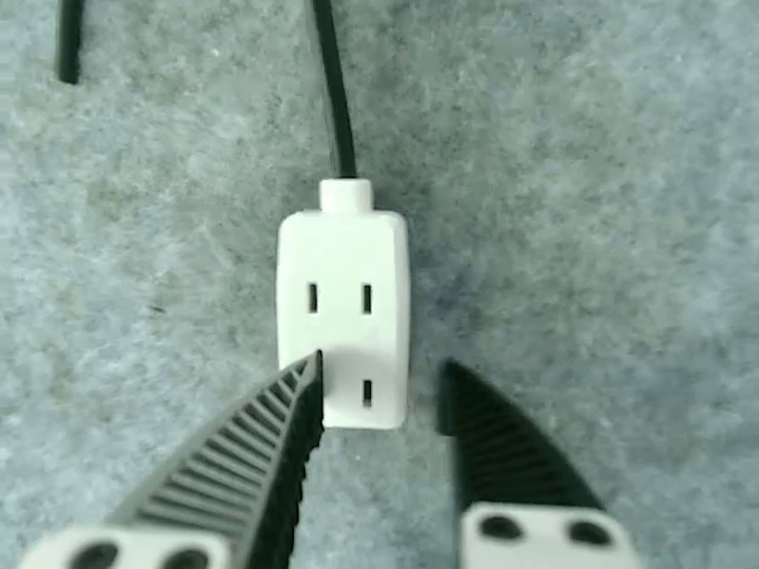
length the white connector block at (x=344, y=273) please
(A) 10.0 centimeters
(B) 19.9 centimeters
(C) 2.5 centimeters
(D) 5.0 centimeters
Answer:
(D)
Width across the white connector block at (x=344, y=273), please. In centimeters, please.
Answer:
2.6 centimeters
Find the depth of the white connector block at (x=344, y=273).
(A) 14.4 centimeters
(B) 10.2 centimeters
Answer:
(B)
